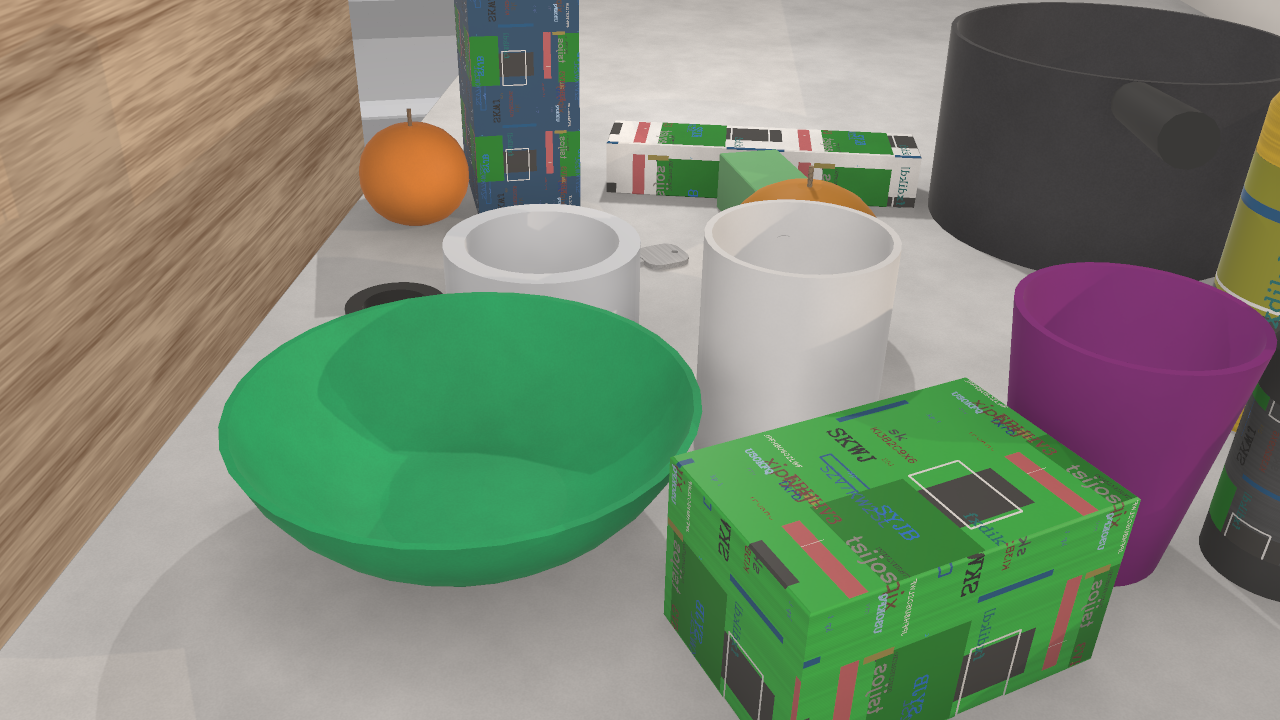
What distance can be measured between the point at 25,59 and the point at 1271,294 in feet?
2.681

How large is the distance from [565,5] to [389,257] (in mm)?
177

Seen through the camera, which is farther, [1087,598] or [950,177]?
[950,177]

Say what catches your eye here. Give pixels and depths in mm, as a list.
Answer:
- mug [791, 320]: 392 mm
- box [700, 149]: 696 mm

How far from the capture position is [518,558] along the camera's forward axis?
1.097ft

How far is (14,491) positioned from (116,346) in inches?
6.78

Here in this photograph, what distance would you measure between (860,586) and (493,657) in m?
0.132

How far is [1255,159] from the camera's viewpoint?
45.0cm

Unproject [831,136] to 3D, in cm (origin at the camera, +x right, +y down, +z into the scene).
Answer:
(12.8, -14.9, 71.7)

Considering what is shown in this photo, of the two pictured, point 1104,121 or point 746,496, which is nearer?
point 746,496

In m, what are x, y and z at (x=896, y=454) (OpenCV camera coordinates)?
(0.081, 0.030, 0.341)

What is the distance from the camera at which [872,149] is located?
2.281 feet

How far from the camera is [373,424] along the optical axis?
44.6 centimetres

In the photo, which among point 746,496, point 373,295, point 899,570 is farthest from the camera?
point 373,295

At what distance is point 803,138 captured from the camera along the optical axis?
71.2 centimetres

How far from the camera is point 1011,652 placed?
0.332 meters

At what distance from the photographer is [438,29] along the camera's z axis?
4050 millimetres

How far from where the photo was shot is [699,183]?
27.86 inches
